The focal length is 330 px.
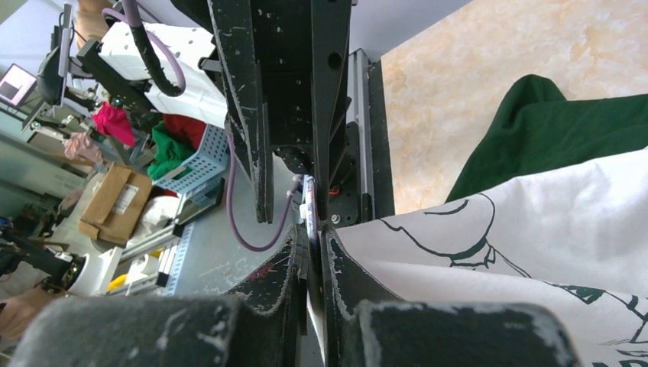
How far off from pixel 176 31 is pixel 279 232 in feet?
0.98

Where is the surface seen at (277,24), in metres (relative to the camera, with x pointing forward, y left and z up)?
(0.172, 0.025, 0.084)

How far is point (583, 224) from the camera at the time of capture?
25.5 cm

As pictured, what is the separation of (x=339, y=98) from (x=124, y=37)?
1.097ft

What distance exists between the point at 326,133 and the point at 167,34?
30.3 centimetres

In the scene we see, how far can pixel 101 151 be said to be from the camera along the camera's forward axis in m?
3.02

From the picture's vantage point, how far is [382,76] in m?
0.62

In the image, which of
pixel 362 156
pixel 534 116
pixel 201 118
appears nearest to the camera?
pixel 534 116

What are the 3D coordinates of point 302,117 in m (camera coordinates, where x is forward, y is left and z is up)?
(0.204, 0.014, 0.042)

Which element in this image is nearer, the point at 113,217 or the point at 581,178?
the point at 581,178

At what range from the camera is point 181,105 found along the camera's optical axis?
0.46 m

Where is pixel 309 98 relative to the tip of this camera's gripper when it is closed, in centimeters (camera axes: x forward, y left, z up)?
(4.8, 0.5, 7.3)

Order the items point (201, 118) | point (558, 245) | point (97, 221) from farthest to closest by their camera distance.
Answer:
1. point (97, 221)
2. point (201, 118)
3. point (558, 245)

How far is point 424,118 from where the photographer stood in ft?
1.58

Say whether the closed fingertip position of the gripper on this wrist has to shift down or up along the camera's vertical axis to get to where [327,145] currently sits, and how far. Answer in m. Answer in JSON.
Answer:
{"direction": "up", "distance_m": 0.040}

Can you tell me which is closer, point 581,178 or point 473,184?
point 581,178

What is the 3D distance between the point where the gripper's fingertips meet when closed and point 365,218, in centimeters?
31.6

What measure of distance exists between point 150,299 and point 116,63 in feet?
1.54

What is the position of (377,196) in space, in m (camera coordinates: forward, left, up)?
(0.477, -0.076, -0.016)

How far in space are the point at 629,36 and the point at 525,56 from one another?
0.322ft

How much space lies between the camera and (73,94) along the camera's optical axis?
2.54 m

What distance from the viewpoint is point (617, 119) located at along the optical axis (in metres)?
0.30

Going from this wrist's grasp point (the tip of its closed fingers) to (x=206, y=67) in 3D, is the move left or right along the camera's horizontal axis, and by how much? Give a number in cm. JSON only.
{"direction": "left", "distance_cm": 11.3}

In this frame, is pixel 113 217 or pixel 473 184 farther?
pixel 113 217

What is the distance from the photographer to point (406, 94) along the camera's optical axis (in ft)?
1.75

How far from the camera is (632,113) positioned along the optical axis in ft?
0.95

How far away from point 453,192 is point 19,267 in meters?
1.02
